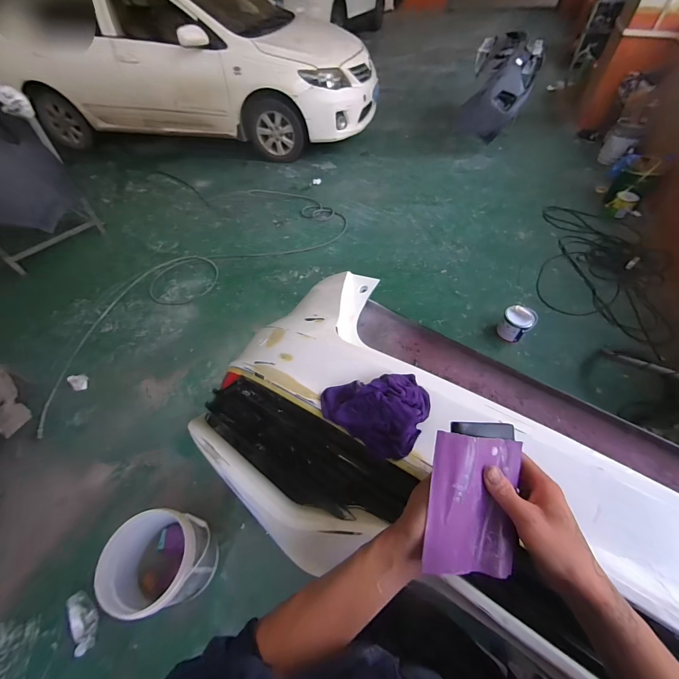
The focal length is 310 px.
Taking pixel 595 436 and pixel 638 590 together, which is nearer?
pixel 638 590

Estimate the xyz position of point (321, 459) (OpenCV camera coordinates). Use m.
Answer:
(-0.030, 0.200, 0.515)

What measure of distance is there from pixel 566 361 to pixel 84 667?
2.483m

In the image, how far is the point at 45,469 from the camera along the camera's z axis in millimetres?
1513

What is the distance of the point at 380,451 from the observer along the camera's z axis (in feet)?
1.610

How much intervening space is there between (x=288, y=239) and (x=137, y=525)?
6.854 feet

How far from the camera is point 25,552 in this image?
133.0cm

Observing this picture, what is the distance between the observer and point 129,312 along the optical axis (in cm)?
209.7

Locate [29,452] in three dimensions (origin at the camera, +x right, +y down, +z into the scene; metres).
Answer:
(-1.559, 0.568, 1.562)

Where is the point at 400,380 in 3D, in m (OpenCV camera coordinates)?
(0.106, 0.071, 0.538)

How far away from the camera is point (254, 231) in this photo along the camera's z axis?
2587 mm

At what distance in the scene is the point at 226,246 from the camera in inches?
98.17

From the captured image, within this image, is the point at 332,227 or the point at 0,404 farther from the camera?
the point at 332,227

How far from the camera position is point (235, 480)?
557mm

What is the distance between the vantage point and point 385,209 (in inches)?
104.58

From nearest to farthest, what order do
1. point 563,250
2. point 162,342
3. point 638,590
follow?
1. point 638,590
2. point 162,342
3. point 563,250

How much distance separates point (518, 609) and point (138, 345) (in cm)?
215.9

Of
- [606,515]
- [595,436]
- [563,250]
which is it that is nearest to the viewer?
[606,515]

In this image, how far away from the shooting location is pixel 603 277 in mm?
2002

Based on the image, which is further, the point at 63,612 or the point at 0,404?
the point at 0,404

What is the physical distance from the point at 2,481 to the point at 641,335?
3492 mm

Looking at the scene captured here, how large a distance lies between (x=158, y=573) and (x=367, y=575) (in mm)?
1209

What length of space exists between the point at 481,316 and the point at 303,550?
181.2 cm
